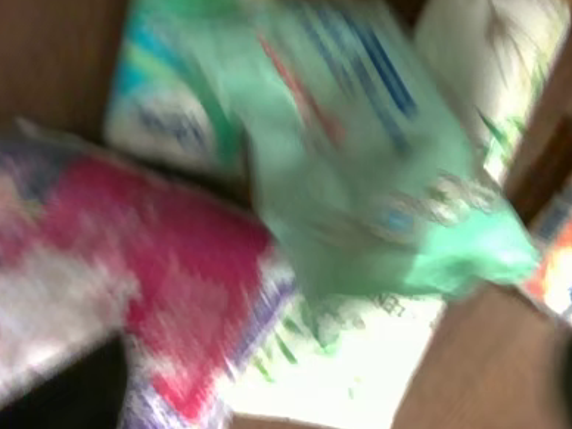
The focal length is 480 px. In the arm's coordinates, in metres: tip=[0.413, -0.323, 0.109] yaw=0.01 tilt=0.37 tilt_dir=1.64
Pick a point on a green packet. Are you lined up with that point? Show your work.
Green packet: pixel (389, 217)
Spot straight below the gripper: (340, 294)
Error right in the picture ≈ 0.013 m
Error up in the picture ≈ 0.022 m
Picture right, in the arm's axes = (cos(yaw), sin(yaw)) = (cos(0.01), sin(0.01)) = (1.000, 0.010)
Picture up, in the arm's axes = (-sin(yaw), cos(yaw)) = (-0.010, 1.000)
Move = error right * picture right + error up * picture up = 0.013 * (1.000, 0.010) + 0.022 * (-0.010, 1.000) = (0.013, 0.022) m
Target = tip + move = (0.413, -0.323) + (0.013, 0.022) = (0.426, -0.301) m
Length of the move = sqrt(0.013^2 + 0.022^2) = 0.026 m
Lined up (within 0.02 m)? 0.026 >= 0.02, so no
